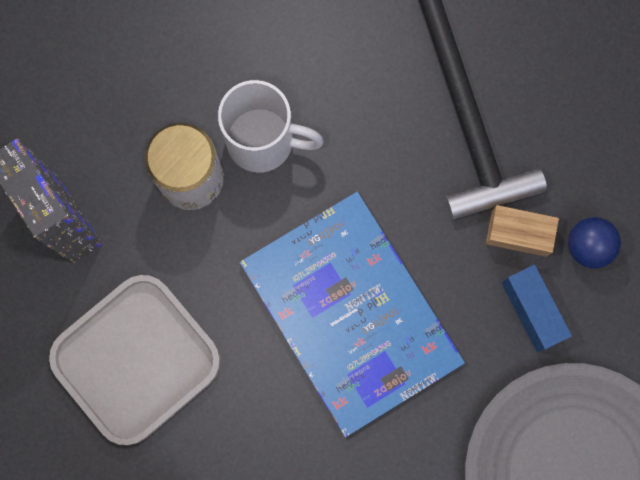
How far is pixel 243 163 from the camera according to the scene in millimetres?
1255

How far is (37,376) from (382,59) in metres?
0.53

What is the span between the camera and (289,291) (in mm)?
1246

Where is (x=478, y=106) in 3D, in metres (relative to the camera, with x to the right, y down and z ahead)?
(0.182, -0.153, 1.297)

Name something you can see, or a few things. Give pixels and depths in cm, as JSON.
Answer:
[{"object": "hammer", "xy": [473, 129], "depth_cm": 126.7}, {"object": "box", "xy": [45, 203], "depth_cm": 109.6}]

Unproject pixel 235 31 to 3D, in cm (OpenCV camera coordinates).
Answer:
(-9.8, -24.2, 131.1)

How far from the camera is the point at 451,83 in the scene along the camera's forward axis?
1.28 metres

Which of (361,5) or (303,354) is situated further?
(361,5)

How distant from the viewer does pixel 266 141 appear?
4.219 feet

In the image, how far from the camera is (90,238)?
47.92 inches

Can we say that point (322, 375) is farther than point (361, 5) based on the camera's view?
No

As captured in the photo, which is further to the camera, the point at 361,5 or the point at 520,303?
the point at 361,5

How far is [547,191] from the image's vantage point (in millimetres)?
1282

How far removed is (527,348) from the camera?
1.25 m

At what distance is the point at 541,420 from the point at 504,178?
27.3cm

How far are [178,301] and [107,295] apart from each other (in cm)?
7.8

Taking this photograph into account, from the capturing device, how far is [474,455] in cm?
121.6

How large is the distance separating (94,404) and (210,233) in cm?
22.7
